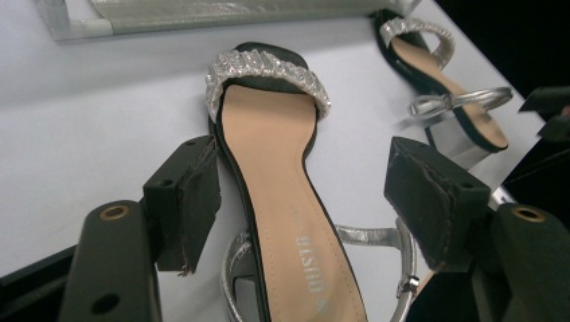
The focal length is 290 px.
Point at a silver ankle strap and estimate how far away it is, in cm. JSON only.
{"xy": [428, 105], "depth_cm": 28.3}
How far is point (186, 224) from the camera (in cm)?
7.5
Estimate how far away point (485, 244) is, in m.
0.068
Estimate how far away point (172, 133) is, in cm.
19.4
